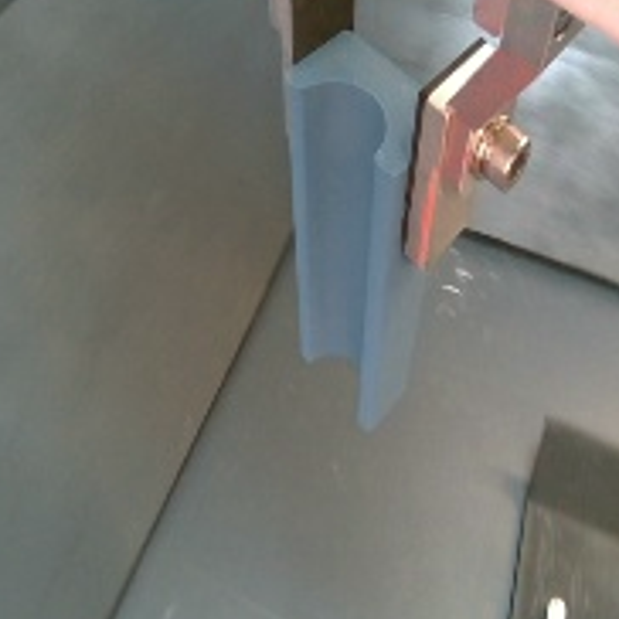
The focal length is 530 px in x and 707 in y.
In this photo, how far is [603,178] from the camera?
0.380 m

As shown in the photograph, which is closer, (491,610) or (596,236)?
(491,610)

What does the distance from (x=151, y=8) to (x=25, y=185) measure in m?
0.130

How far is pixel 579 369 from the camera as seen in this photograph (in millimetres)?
366

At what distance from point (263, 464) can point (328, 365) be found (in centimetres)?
6.9

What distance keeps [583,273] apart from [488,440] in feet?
0.436

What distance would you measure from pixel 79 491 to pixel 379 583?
0.174 meters

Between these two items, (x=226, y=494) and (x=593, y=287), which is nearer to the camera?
(x=226, y=494)

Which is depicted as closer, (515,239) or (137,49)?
(137,49)

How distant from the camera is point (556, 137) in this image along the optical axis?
38.7 centimetres

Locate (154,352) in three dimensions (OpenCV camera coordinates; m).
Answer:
(-0.097, 0.020, 0.340)

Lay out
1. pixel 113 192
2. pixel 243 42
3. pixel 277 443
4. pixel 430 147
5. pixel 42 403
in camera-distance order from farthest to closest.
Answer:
1. pixel 243 42
2. pixel 277 443
3. pixel 113 192
4. pixel 42 403
5. pixel 430 147

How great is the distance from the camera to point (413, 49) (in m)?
0.416

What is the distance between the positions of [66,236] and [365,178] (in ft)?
0.731

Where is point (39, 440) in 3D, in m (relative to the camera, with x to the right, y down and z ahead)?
(-0.144, 0.052, 0.293)

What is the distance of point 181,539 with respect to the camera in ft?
1.089

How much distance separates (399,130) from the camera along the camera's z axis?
129 millimetres

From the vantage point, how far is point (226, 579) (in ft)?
1.050

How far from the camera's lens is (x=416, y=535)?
324mm

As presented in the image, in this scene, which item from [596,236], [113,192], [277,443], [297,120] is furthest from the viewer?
[596,236]

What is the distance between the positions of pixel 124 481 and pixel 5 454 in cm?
6.4

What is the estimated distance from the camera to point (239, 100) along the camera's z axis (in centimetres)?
40.5

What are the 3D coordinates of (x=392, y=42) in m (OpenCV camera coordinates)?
(0.068, -0.162, 0.421)
